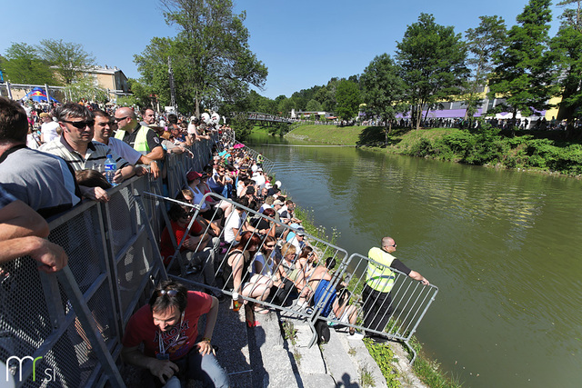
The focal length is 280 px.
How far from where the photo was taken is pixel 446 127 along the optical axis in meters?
40.9

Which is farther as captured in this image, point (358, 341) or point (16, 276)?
point (358, 341)

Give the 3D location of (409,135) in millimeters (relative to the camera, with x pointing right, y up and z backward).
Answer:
(17707, 8684, -41531)

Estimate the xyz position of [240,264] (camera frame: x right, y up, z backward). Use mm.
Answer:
(-709, -996, -3908)

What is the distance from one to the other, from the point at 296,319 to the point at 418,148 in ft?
119

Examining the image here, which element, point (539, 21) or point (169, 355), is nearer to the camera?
point (169, 355)

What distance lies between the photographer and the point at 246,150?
2550 centimetres

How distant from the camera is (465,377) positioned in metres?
5.03

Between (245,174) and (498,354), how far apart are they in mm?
9542

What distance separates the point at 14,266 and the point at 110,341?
1.30 metres

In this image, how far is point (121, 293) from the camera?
8.04ft

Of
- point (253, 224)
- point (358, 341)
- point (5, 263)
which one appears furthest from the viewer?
point (253, 224)

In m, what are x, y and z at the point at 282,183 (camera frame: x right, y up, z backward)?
(-0.61, 0.77, -19.53)

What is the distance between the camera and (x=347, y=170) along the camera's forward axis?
25562 mm

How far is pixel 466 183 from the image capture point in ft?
69.1

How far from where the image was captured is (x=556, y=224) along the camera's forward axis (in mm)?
12688

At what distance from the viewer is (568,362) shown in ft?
17.7

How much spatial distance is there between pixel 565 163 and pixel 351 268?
91.8 ft

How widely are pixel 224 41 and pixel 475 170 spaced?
2818 centimetres

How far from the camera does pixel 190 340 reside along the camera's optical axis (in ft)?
8.29

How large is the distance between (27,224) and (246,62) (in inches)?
1286

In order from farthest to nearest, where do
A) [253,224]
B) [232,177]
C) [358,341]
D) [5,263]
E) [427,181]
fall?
[427,181]
[232,177]
[253,224]
[358,341]
[5,263]

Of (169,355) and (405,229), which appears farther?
(405,229)
